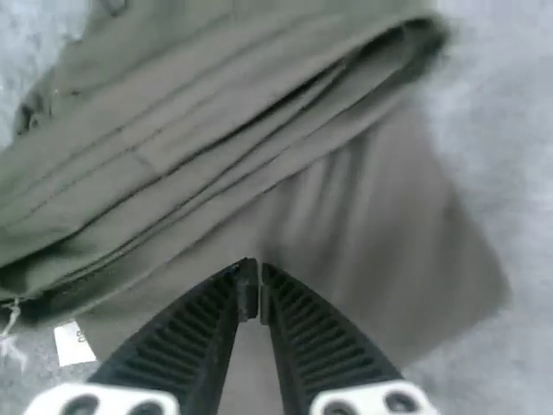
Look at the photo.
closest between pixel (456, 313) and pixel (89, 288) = pixel (89, 288)
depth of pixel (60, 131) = 12.2 cm
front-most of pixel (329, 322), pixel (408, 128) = pixel (329, 322)
